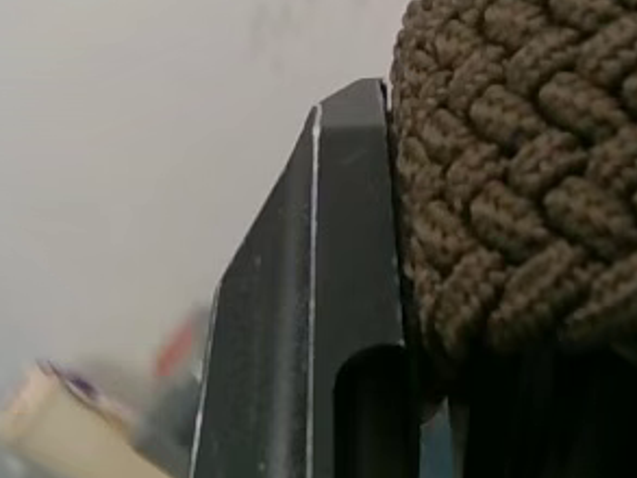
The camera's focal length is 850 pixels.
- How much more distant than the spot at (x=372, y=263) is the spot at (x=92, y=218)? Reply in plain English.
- I'd say 76.0 cm.
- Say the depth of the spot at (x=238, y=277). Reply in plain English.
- Roughly 7.3 cm.
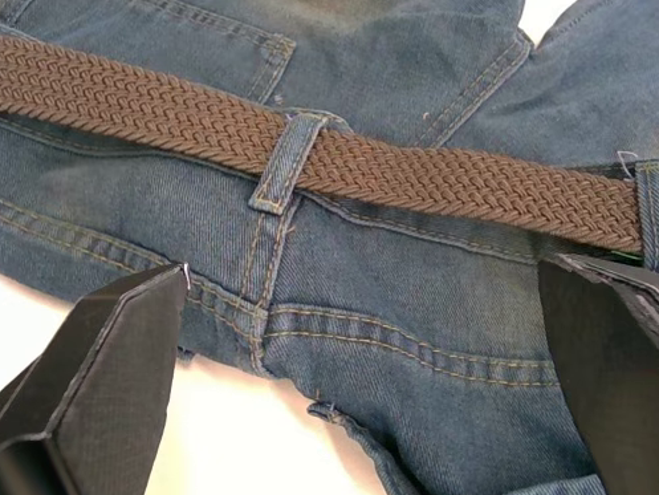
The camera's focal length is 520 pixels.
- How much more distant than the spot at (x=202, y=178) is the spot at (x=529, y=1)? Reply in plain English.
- I'd say 6.3 cm.
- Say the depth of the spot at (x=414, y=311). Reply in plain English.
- Roughly 15.6 cm.
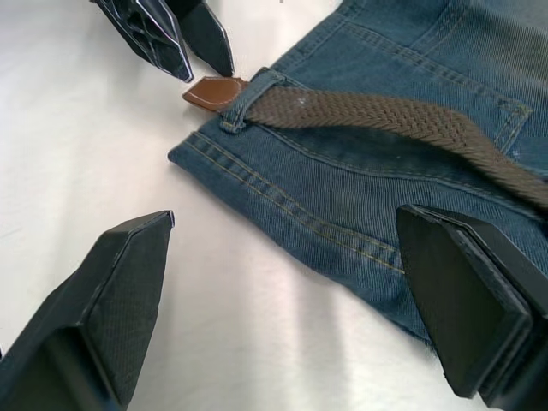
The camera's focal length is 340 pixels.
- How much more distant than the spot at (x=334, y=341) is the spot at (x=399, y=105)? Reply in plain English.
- I'd say 2.6 cm.
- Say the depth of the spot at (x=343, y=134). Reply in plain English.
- Roughly 18.6 cm.
